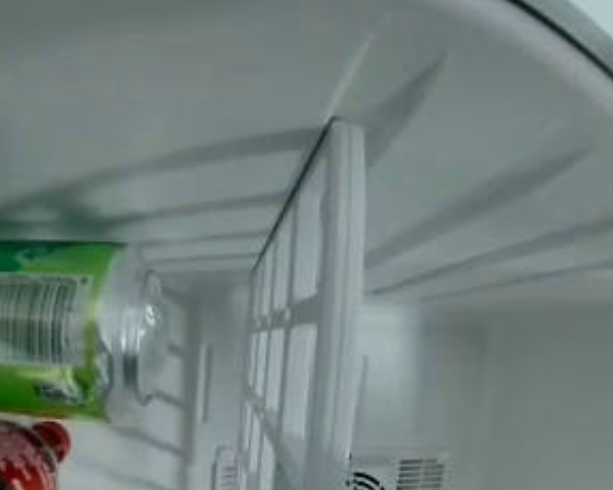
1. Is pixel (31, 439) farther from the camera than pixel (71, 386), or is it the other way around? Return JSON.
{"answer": "pixel (31, 439)"}
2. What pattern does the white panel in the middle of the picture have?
It has a grid pattern of bars with openings between them.
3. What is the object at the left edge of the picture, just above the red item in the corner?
It is a green drink can with a silver end.
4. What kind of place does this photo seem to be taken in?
Inside a white refrigerator
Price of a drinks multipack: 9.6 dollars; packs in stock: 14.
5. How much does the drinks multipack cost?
The drinks multipack costs 9.6 dollars.
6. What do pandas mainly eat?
Pandas mainly eat bamboo.
